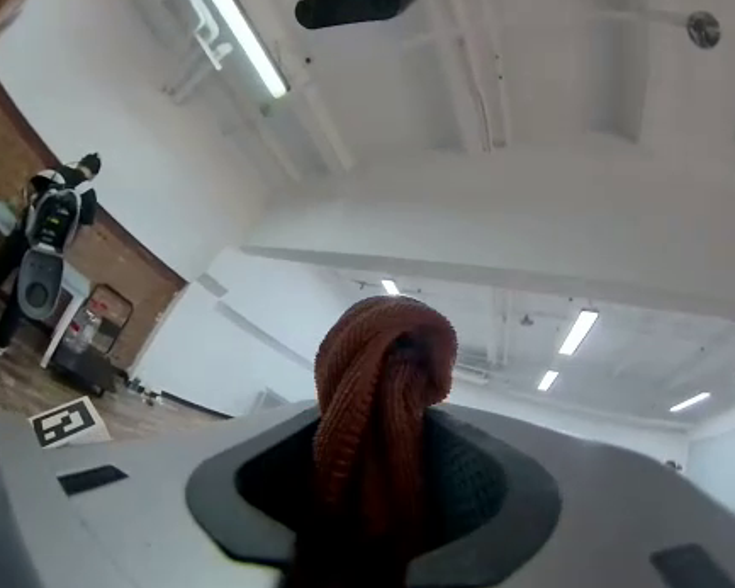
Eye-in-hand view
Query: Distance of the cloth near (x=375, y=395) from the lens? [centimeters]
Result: Approximately 9.4 cm
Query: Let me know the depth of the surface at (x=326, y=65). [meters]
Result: Approximately 1.932 m
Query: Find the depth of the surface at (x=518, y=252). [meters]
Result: Approximately 1.380 m
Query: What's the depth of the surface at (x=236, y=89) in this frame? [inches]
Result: Approximately 89.7 in
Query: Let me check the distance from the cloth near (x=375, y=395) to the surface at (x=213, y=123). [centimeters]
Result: Approximately 430.0 cm
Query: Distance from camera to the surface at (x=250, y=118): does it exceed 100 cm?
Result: Yes
